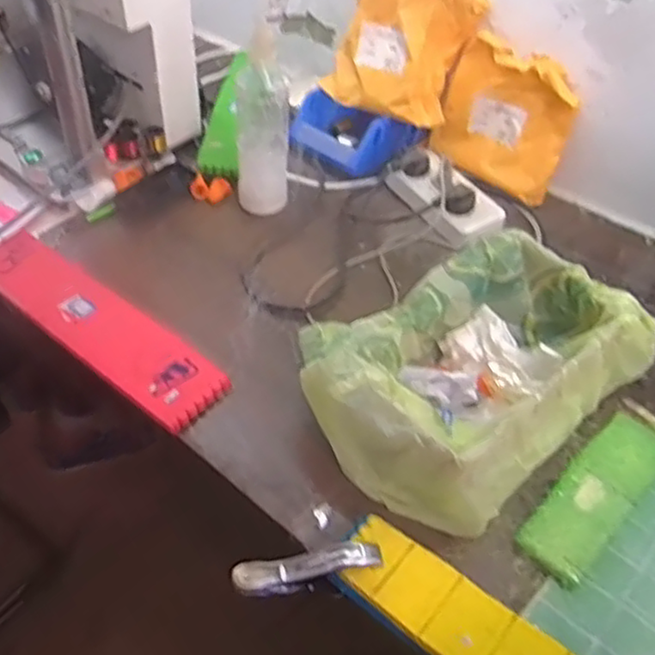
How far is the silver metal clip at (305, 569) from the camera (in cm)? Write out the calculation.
Opposite edges: (231, 583), (381, 553)
Real size ≈ 12.0 cm
Size in the image = √((381 - 231)² + (583 - 553)²) = 153 px
Focal length ≈ 690 px
Depth = focal length × real size / size in the image = 690 × 12.0 / 153 = 54.1 cm
